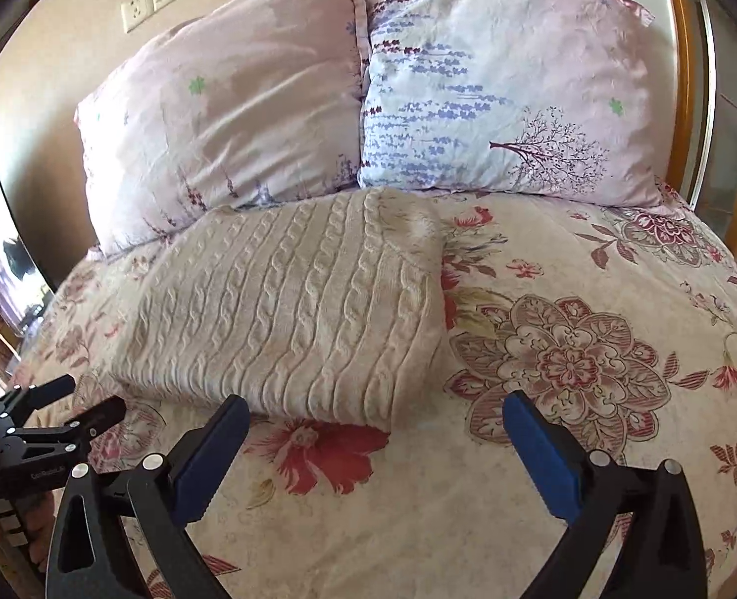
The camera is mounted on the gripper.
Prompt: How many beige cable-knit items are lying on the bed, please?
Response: Just one.

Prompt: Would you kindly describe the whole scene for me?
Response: A bed with a cream and red floral cover has pale printed pillows propped up at the back. A beige cable-knit item lies on the bed in front of them. Black gripper fingers with blue inner pads reach in from the bottom, and part of another black gripper shows at the left edge.

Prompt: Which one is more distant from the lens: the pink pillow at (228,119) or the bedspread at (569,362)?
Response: The pink pillow.

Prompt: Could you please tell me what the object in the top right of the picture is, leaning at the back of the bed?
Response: It is a pale pillow printed with blue and purple flowers and a small tree.

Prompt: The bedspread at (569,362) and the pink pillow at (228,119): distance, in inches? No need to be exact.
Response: 16 in.

